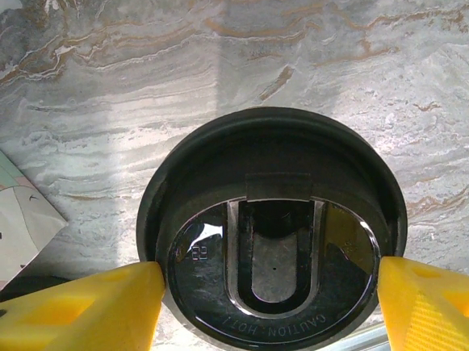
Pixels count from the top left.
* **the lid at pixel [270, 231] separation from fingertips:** 1.5 cm.
